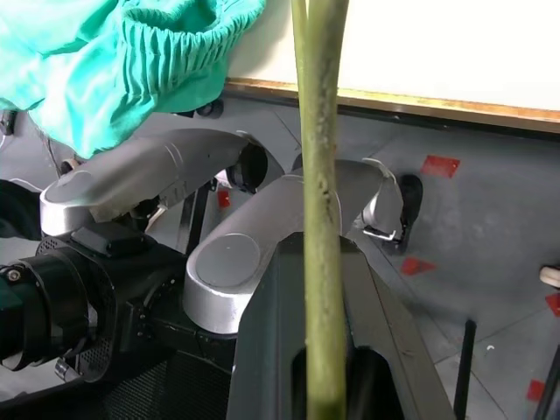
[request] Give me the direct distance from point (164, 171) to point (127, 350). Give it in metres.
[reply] 0.217
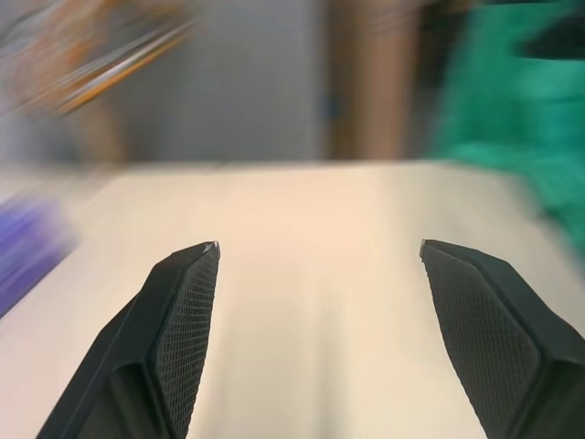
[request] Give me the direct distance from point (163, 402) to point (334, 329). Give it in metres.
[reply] 0.202
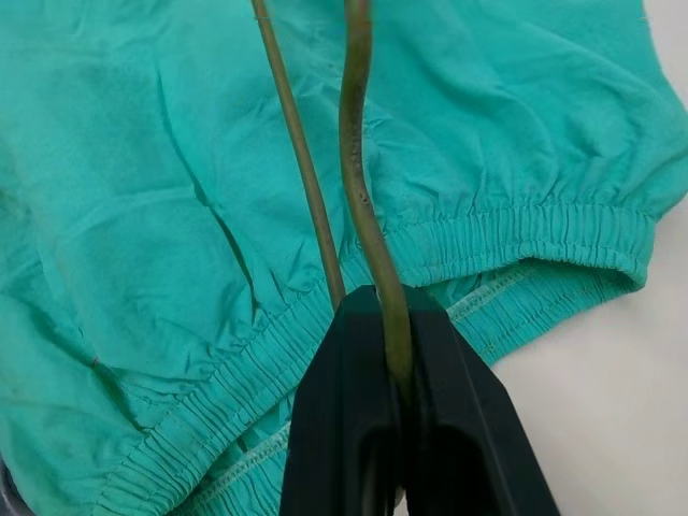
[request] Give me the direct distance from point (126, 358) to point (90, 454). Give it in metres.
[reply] 0.031
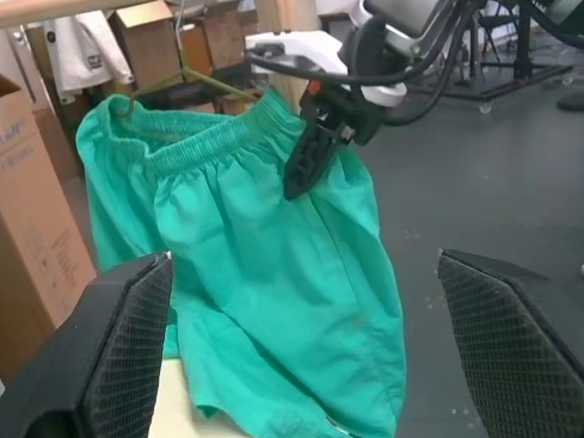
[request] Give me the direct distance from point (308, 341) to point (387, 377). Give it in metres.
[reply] 0.078
